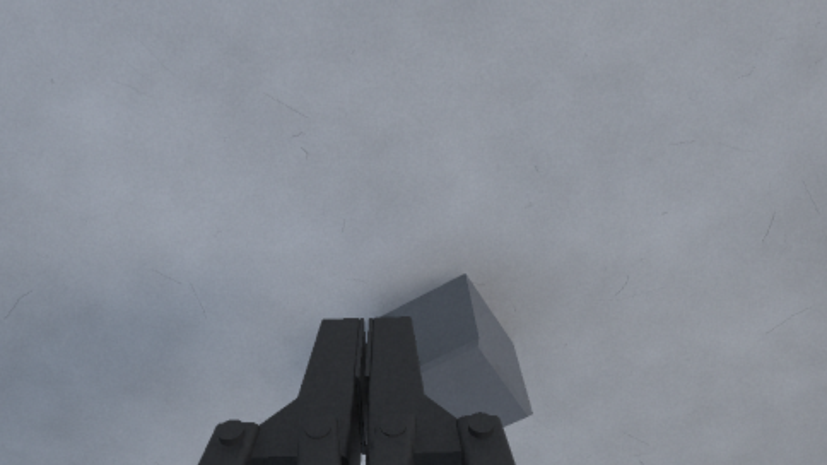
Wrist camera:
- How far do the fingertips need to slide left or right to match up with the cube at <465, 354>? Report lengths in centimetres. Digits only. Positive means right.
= 2.5
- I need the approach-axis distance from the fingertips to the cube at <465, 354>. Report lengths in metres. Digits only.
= 0.017
